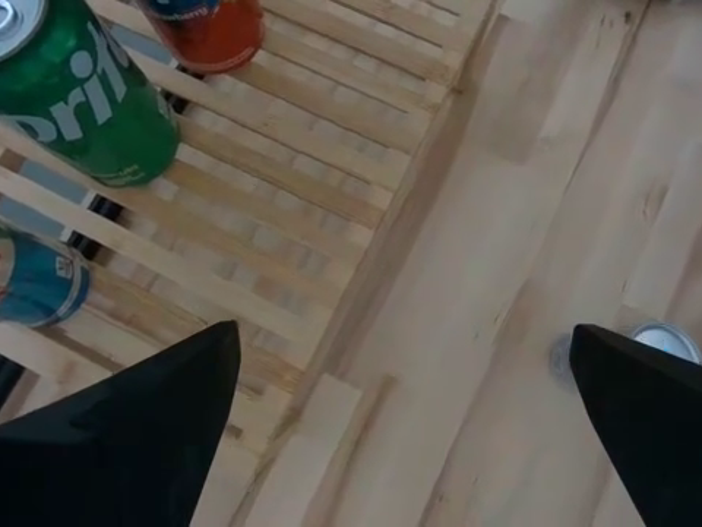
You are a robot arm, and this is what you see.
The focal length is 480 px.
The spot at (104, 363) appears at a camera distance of 28 cm.
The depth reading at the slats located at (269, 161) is 30 cm.
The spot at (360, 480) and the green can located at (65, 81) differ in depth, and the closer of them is the green can located at (65, 81).
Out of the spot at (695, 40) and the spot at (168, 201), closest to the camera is the spot at (168, 201).
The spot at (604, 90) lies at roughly 48 cm from the camera.
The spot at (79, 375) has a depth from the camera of 28 cm.
